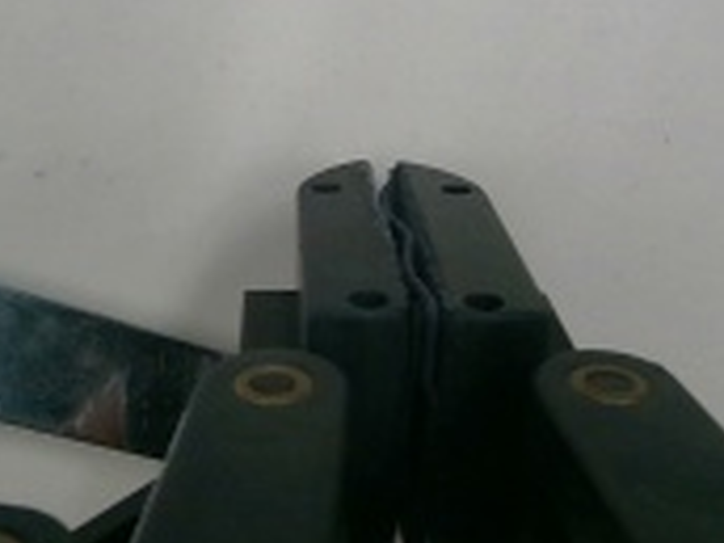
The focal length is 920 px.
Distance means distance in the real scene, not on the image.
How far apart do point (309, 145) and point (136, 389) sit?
3.6cm

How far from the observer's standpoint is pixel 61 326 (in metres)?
0.105

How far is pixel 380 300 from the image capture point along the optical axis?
82 mm

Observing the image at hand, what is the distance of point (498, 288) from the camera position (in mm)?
82

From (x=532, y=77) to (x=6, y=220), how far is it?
0.218 ft

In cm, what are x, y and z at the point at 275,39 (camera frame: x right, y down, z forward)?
(-1.1, -2.8, 11.1)

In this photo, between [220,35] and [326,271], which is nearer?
[326,271]

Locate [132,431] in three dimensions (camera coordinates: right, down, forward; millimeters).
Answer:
(-27, 19, 106)

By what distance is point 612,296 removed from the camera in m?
0.117

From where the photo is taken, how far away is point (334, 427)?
0.068 metres

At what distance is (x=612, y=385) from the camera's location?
0.246 ft

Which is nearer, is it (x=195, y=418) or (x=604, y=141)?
(x=195, y=418)

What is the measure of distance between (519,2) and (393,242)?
1.64 inches

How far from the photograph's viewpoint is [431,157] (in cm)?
11.4

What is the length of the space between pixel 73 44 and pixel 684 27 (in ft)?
0.251

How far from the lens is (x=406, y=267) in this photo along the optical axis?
8.9 centimetres

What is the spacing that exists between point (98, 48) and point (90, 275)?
2.7cm

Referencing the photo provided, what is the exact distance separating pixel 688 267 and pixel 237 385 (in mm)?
69

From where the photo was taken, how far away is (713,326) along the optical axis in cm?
11.9

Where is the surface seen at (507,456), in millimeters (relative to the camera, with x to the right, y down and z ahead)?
(13, 16, 80)
